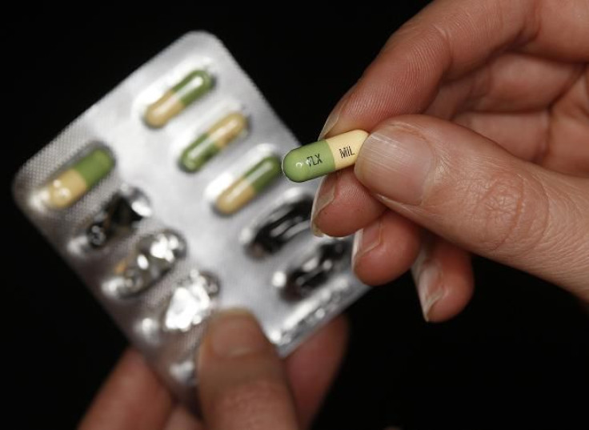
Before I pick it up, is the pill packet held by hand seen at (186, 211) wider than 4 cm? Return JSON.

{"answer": true}

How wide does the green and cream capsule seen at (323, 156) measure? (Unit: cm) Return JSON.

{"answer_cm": 0.6}

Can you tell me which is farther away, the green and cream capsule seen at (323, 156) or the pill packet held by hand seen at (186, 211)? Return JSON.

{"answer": "pill packet held by hand"}

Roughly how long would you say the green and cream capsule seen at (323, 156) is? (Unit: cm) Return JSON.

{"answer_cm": 1.8}

